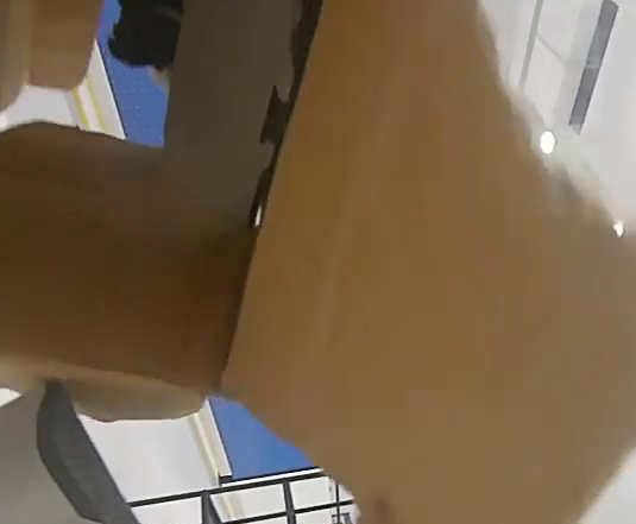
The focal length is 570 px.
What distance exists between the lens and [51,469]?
8.7cm

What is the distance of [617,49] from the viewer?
4868 millimetres

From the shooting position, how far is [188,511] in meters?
2.684

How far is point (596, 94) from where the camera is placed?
515.1 centimetres

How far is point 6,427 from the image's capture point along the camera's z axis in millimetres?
95

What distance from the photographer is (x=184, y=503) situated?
8.795 ft

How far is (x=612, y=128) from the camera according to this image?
16.449 ft
